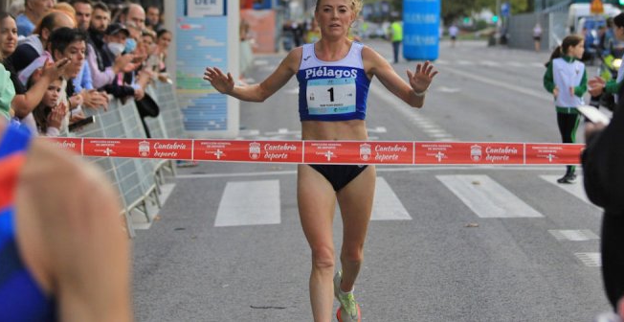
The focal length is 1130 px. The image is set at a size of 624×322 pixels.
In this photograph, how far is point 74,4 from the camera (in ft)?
40.1

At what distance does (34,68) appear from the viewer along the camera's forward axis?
28.3ft

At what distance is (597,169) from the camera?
8.82ft

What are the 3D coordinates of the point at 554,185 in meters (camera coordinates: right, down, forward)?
(2.65, 0.27, 12.27)

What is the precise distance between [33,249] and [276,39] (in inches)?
2659

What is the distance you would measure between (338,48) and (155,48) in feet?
32.1

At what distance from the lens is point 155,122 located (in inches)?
540

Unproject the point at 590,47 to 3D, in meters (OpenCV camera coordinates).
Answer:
(10.57, -4.31, 42.78)

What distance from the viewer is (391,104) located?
25.1 m

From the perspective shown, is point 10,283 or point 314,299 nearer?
point 10,283

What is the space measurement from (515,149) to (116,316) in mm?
7327

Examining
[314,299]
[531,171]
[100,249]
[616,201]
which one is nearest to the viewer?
[100,249]

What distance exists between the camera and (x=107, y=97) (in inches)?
406

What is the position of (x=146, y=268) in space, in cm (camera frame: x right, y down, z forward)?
(-119, 77, 809)

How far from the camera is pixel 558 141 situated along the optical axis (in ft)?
55.4

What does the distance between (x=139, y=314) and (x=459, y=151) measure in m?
3.09

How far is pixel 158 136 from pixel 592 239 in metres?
6.40

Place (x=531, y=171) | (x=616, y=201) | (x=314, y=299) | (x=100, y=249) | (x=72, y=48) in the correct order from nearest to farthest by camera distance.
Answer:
(x=100, y=249), (x=616, y=201), (x=314, y=299), (x=72, y=48), (x=531, y=171)

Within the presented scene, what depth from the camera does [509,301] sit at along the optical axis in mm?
6805

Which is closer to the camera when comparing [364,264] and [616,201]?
[616,201]

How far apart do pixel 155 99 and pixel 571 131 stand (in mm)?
5207

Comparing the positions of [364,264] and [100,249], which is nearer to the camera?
[100,249]

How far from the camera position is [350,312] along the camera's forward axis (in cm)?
617
